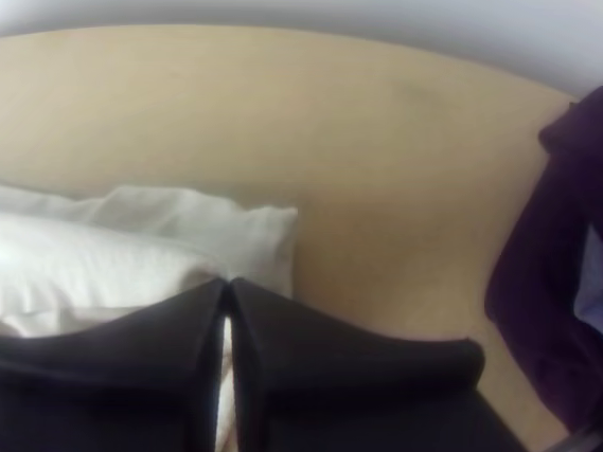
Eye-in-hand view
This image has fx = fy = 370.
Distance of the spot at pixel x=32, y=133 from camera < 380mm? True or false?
True.
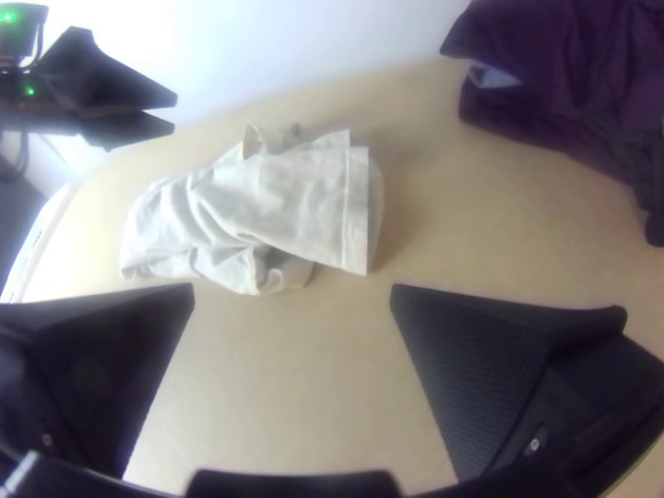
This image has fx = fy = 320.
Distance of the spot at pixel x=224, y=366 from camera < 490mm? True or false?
True.
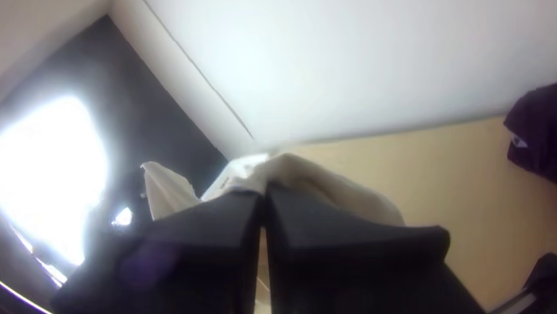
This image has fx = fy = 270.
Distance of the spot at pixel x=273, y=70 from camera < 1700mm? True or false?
True.
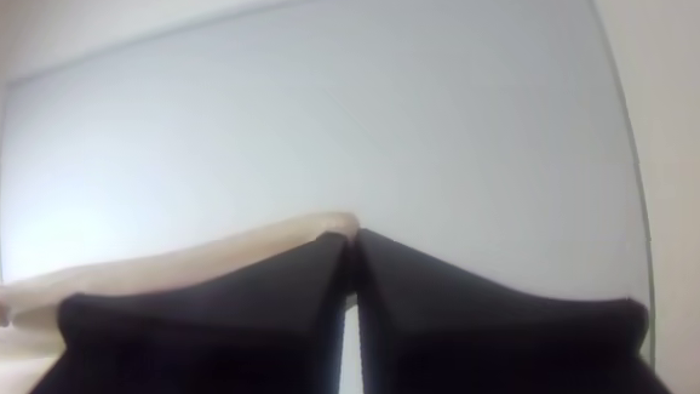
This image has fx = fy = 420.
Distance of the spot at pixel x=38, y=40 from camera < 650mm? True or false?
False.
